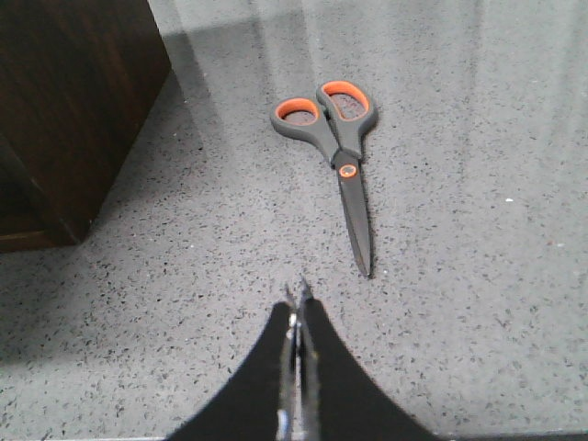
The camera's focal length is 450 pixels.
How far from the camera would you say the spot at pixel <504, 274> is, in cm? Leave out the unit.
23
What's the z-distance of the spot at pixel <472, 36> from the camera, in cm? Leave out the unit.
42
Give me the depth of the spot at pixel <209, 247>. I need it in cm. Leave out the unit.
27
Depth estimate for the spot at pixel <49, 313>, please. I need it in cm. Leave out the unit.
26
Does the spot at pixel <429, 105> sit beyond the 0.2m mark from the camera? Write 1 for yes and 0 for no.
1
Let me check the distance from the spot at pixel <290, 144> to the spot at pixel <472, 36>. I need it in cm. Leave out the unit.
22
